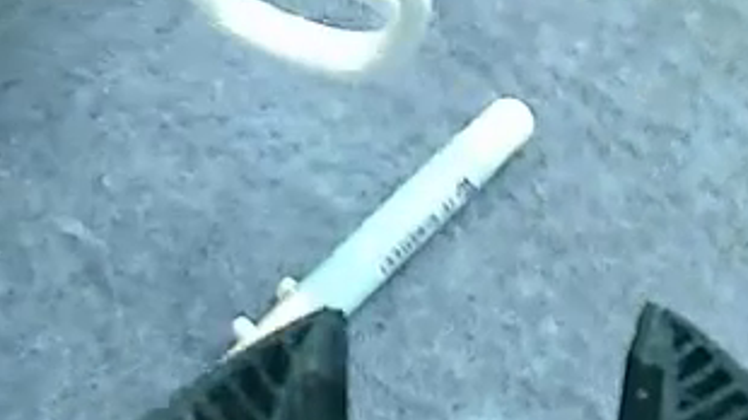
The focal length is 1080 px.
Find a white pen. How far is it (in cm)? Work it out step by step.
Location: (389, 237)
Opposite edges: (366, 217), (404, 261)
Size in pixels = √((404 - 366)² + (261 - 217)²) = 58 px
True size ≈ 1.2 cm
Distance = focal length × true size / size in pixels = 1080 × 1.2 / 58 = 22.3 cm
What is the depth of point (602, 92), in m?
0.244
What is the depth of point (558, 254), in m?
0.227
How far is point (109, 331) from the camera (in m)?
0.237
